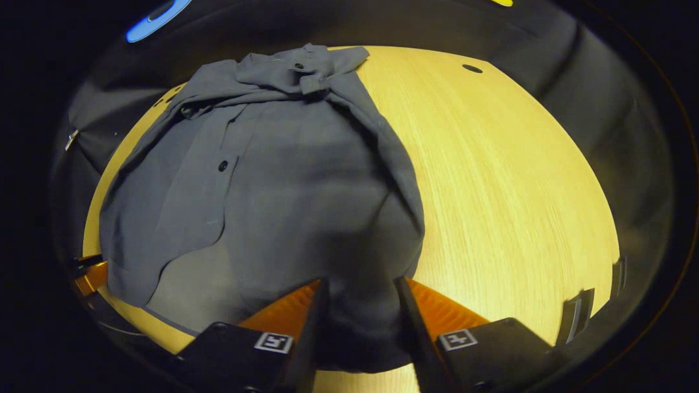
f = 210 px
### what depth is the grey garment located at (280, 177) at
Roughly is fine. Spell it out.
Eight inches.

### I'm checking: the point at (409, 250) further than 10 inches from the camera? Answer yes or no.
No.

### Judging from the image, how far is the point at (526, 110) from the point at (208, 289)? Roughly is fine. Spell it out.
Twenty-two inches.

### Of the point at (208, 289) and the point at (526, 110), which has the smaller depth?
The point at (208, 289).

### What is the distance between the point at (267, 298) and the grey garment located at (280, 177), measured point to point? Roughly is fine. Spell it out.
Five inches.

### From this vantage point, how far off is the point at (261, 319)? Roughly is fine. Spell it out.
Three inches.

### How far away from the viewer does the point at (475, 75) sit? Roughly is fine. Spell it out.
Thirteen inches.

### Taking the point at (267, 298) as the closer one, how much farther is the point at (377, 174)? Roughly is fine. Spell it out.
Two inches.

